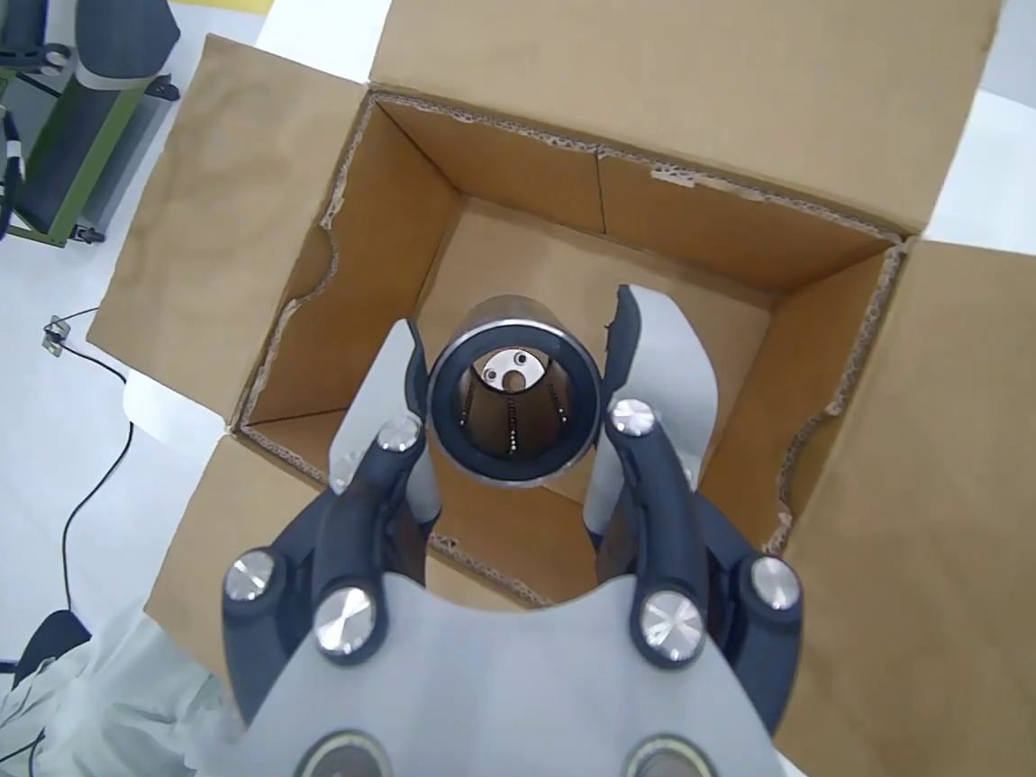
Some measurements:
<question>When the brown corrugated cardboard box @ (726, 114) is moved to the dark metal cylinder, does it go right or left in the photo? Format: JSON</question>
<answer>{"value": "left"}</answer>
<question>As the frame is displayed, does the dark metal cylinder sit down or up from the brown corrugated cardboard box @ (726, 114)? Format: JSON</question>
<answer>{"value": "down"}</answer>
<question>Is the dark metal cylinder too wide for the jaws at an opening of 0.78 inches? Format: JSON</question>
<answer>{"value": true}</answer>
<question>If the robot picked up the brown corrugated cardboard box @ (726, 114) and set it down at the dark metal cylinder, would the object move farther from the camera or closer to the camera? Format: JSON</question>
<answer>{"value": "closer"}</answer>
